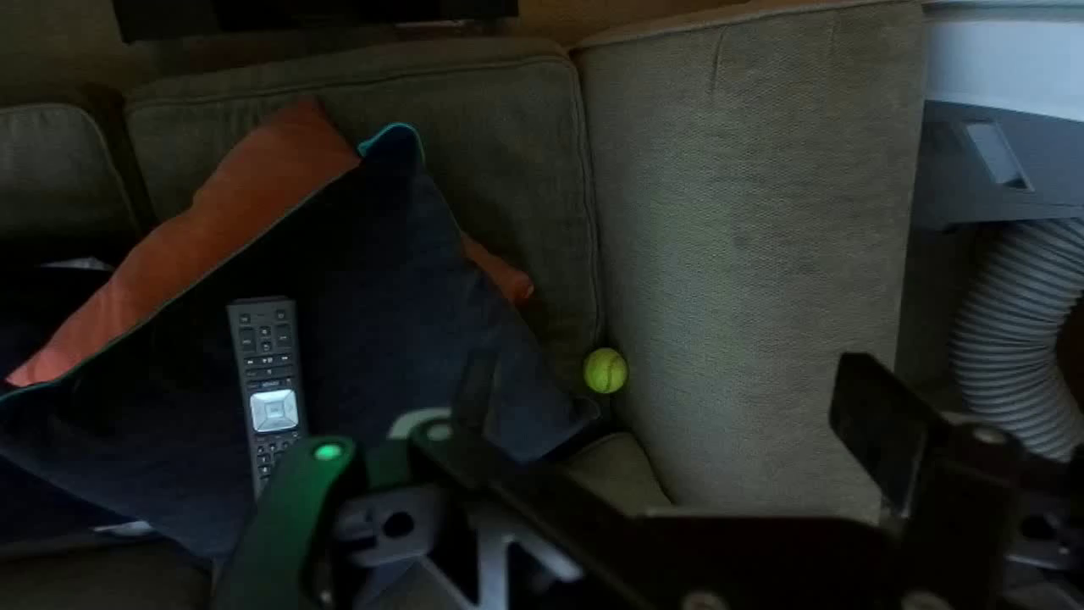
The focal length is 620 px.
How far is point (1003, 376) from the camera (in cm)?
85.4
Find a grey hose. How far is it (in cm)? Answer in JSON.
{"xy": [1016, 339], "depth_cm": 84.1}
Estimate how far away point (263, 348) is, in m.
0.497
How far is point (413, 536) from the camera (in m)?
0.116
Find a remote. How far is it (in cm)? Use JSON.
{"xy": [269, 373], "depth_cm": 50.1}
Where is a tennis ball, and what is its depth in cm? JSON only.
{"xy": [605, 370], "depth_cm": 85.3}
